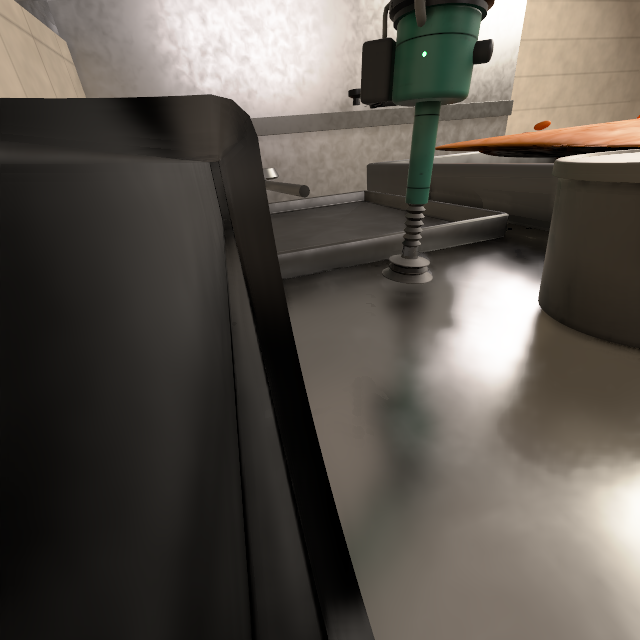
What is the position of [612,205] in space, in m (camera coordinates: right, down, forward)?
(0.155, -0.061, 0.167)

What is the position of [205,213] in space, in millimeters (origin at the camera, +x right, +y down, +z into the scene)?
(-91, -84, 250)

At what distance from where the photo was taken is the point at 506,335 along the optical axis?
0.685 ft

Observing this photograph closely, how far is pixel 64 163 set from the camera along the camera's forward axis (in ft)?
0.123

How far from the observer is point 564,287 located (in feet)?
0.674

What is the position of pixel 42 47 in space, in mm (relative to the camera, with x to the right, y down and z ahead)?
(-1225, -1203, 1392)

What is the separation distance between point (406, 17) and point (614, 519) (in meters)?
0.274

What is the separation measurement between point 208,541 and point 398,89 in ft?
0.864

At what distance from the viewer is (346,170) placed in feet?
7.682

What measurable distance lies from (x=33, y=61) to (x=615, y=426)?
2059 millimetres

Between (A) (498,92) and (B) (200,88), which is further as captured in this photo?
(A) (498,92)

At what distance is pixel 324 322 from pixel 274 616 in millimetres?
177

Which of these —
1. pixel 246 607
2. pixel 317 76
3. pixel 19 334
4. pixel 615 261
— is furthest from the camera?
pixel 317 76

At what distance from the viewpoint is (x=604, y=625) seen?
84 mm

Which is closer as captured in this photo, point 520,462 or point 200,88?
point 520,462

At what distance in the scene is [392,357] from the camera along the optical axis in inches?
7.80

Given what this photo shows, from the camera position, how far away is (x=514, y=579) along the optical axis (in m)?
0.094

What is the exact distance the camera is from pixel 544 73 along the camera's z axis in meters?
3.395

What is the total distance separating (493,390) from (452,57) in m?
0.201

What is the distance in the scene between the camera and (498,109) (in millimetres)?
2432

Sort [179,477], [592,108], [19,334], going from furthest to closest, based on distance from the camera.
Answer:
[592,108] > [179,477] > [19,334]

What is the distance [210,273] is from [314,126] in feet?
7.639

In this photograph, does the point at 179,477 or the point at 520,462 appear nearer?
the point at 179,477
